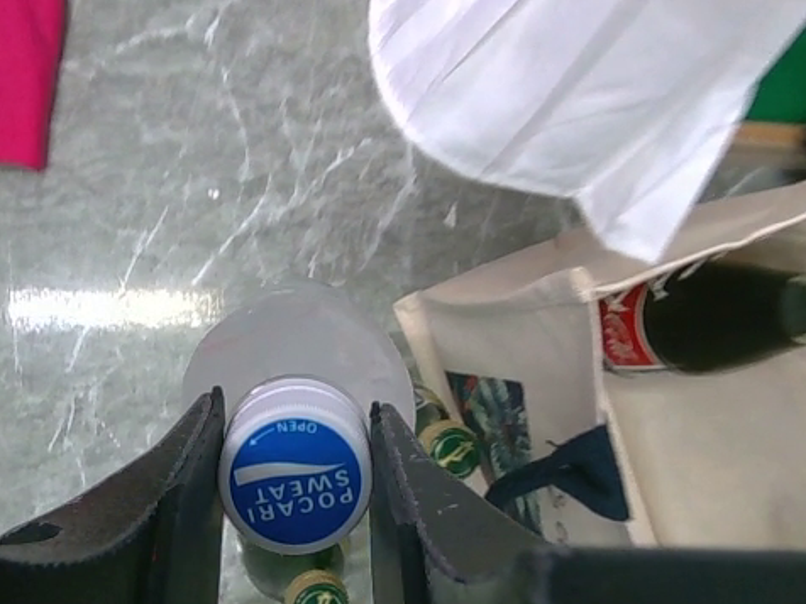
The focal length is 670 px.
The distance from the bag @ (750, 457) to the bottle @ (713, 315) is 6 inches.
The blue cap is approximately 1 inch in width.
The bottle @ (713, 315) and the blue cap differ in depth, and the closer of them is the blue cap.
